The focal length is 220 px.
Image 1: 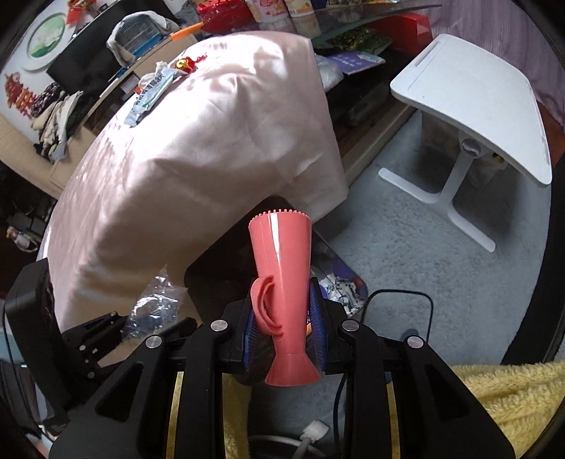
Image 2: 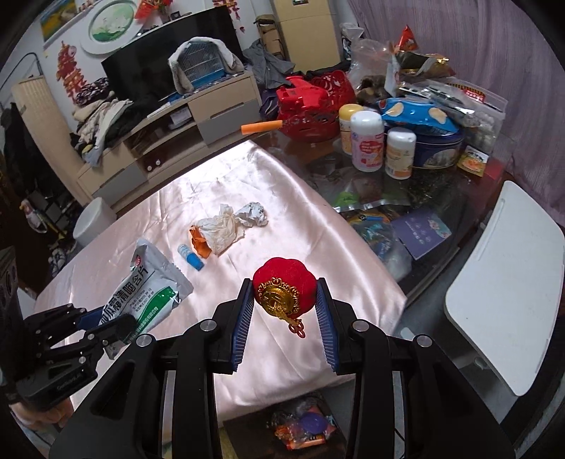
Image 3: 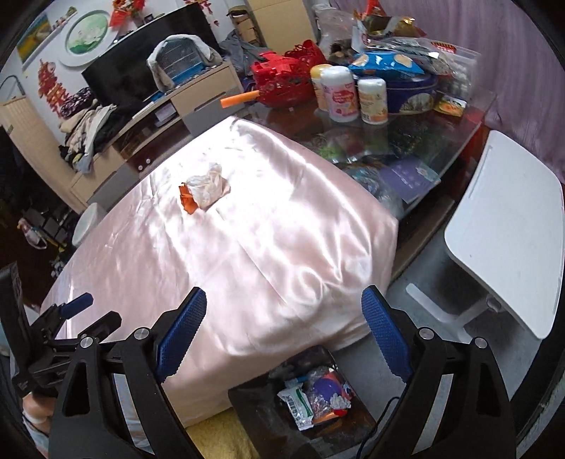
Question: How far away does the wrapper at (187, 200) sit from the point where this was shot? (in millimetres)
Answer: About 321 millimeters from the camera.

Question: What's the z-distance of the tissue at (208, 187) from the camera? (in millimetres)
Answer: 313 millimeters from the camera.

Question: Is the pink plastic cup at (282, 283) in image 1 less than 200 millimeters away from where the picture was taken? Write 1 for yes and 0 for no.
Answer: 1

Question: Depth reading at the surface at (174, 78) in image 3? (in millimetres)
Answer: The surface at (174, 78) in image 3 sits about 1099 millimeters away.

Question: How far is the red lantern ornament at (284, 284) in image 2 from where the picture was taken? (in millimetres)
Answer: Maybe 109 millimeters.

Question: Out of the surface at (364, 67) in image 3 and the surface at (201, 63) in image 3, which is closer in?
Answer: The surface at (364, 67) in image 3 is nearer.

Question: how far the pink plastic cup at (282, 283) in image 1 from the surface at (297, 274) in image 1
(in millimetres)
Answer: Somewhere around 8 millimeters.

